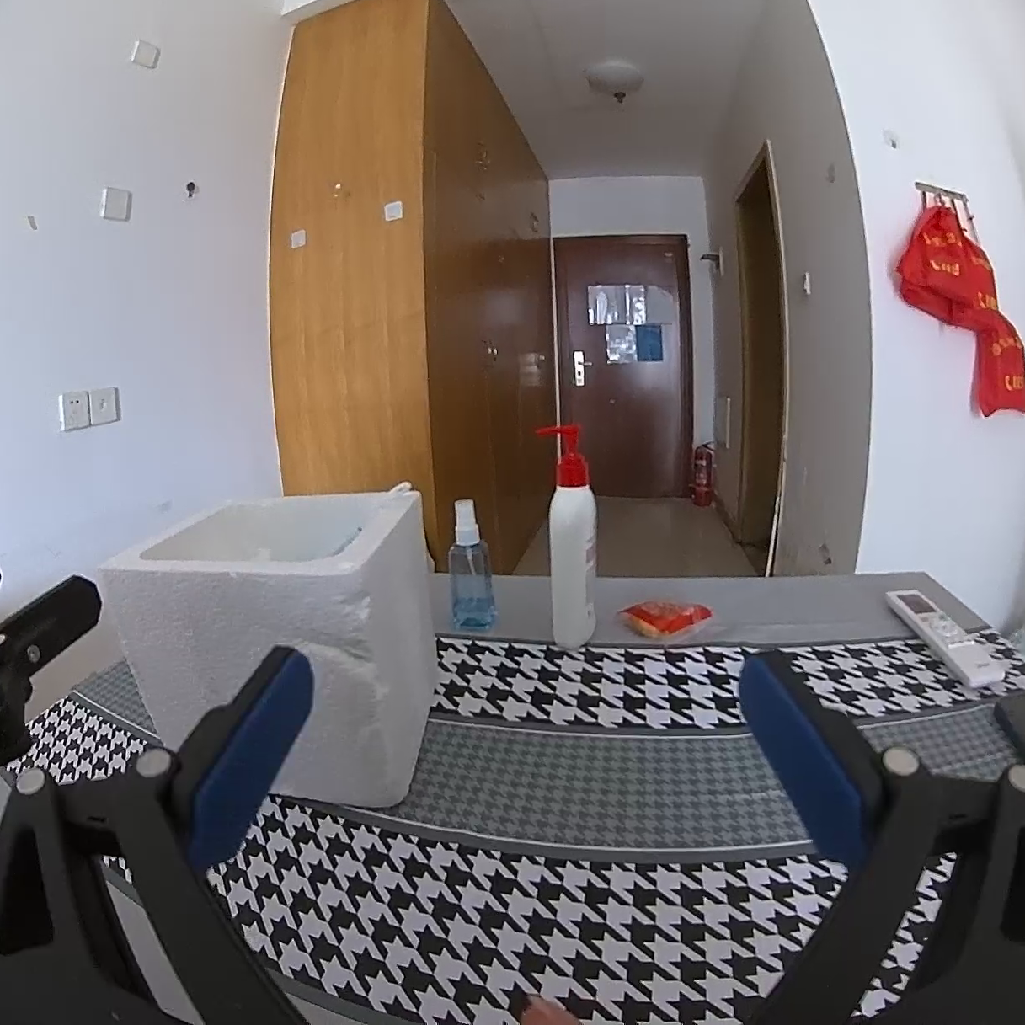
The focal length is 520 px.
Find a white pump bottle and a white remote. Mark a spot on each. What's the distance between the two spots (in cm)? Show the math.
White pump bottle: at (573, 554), depth ~ 43.9 cm
White remote: at (942, 626), depth ~ 36.8 cm
Gap in the image plane ~ 37.1 cm
Depth gap = 43.9 - 36.8 = 7.1 cm
Distance = sqrt(gap in the image plane**2 + depth gap**2) = sqrt(37.1**2 + 7.1**2) = 37.8 cm
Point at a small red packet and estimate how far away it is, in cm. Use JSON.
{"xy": [665, 617], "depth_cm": 46.0}
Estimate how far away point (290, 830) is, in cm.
24.2
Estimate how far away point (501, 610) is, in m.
0.544
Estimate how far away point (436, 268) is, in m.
1.499
